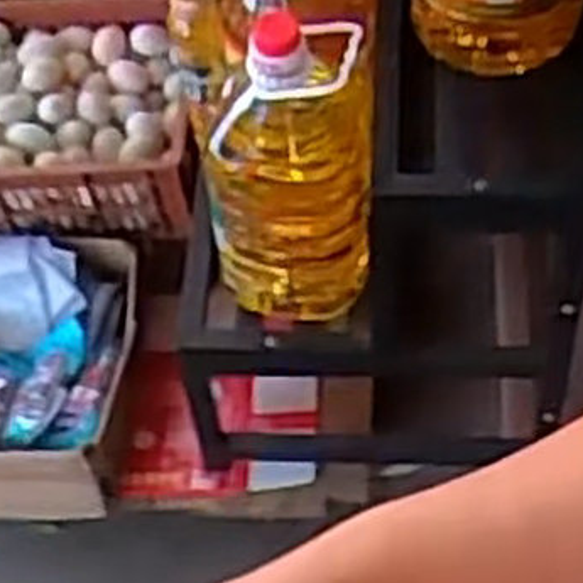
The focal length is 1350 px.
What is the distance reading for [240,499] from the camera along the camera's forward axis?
5.091 ft

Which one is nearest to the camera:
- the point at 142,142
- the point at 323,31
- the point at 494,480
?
the point at 494,480

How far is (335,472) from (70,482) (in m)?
0.29

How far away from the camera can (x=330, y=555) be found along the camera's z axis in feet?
1.62

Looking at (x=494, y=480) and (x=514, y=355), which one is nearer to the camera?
(x=494, y=480)

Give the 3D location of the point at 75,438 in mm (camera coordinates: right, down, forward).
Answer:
(-238, 162, 1500)

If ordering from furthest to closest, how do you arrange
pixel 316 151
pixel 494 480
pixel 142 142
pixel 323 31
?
pixel 142 142, pixel 316 151, pixel 323 31, pixel 494 480

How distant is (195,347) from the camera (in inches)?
53.60

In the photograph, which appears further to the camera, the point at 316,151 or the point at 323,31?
the point at 316,151

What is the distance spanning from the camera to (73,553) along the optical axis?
157.2cm

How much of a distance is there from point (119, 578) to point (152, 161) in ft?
1.58

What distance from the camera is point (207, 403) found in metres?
1.48

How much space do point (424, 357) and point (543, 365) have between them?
0.12 metres

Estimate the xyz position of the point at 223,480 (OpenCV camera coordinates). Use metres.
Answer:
(-0.077, 0.216, 1.548)

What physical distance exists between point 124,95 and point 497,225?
0.65 meters

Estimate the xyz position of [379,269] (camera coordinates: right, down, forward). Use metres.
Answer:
(0.079, -0.020, 1.213)

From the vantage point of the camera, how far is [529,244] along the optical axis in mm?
1206

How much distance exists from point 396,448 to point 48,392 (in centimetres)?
39.7

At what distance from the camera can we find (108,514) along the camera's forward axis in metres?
1.53

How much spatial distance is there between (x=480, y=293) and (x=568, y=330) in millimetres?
111

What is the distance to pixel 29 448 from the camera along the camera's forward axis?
1.48 m

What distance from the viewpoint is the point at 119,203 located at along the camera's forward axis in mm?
1582

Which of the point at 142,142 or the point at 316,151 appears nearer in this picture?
the point at 316,151
